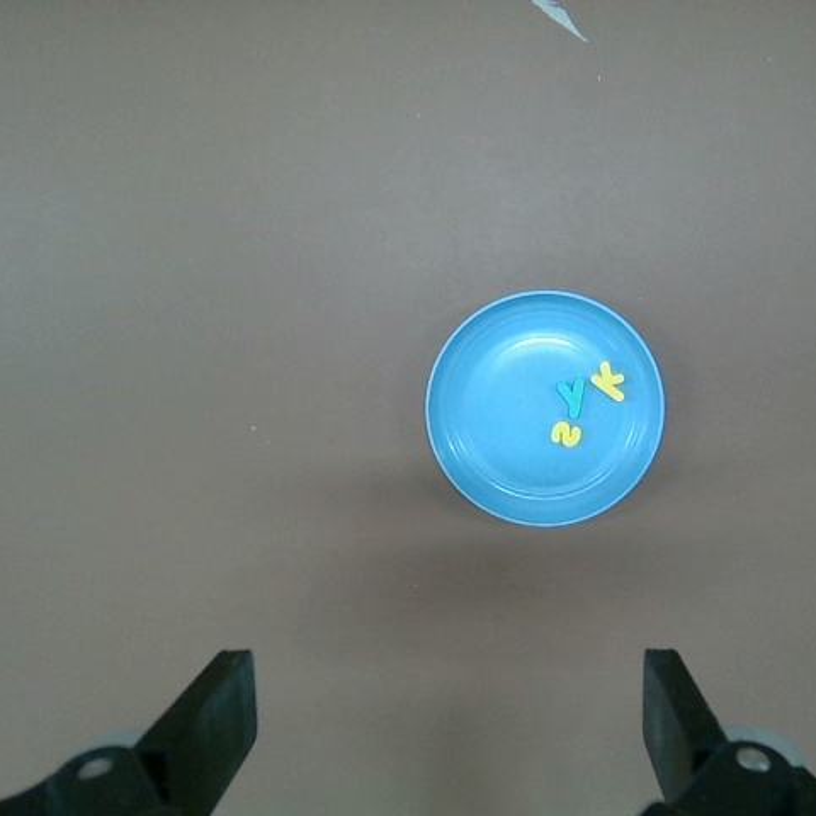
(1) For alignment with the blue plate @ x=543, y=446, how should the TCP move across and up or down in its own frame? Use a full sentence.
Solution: Move 5.2cm right and 0.0cm up to align with the blue plate @ x=543, y=446.
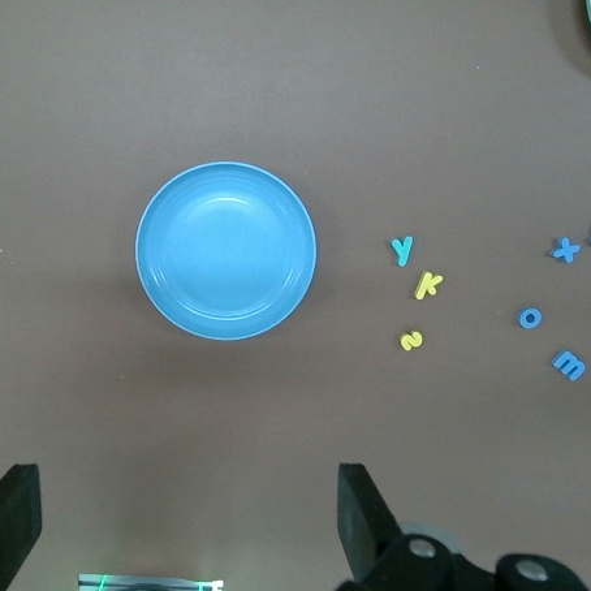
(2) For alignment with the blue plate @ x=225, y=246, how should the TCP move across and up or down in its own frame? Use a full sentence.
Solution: Move 1.3cm right and 6.9cm up to align with the blue plate @ x=225, y=246.
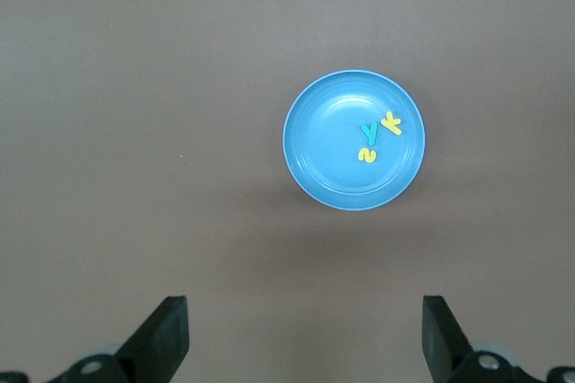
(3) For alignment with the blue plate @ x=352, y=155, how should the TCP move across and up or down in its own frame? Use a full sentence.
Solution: Move 4.0cm right and 2.5cm up to align with the blue plate @ x=352, y=155.
